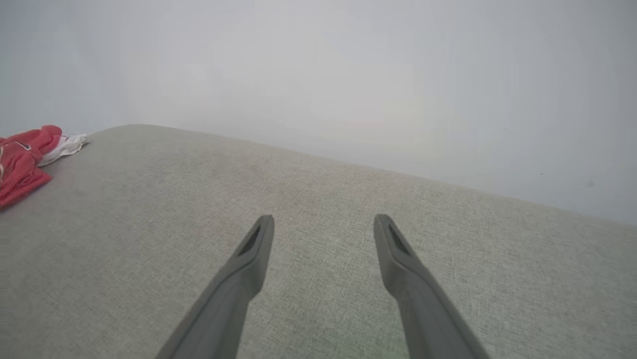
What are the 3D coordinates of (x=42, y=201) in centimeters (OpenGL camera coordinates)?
(-34.4, -2.8, -28.9)

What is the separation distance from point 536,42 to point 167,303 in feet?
1.487

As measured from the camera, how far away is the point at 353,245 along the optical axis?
0.714 ft

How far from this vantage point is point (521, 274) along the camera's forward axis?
0.194m

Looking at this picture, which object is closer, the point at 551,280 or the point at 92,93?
the point at 551,280

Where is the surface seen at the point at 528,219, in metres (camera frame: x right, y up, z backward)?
(0.215, -0.042, -0.246)

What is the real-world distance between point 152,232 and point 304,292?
164mm

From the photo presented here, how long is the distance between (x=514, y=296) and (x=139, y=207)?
1.180 feet

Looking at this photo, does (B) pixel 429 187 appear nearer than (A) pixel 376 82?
Yes

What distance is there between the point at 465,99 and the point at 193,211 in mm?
373

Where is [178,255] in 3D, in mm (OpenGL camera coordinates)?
(-124, -68, -216)

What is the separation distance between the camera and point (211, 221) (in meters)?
0.247

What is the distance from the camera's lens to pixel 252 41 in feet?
1.369

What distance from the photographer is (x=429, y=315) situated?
2.51 inches

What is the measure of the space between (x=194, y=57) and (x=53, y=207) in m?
0.356

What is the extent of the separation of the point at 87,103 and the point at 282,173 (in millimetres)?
853

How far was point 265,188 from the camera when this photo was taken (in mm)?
285

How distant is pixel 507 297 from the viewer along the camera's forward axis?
0.178 metres

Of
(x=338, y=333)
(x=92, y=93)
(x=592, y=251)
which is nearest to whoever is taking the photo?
(x=338, y=333)

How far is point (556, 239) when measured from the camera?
0.224 m

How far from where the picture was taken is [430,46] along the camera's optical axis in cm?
31.8

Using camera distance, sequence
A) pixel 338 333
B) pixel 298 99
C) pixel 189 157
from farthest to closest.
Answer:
1. pixel 298 99
2. pixel 189 157
3. pixel 338 333
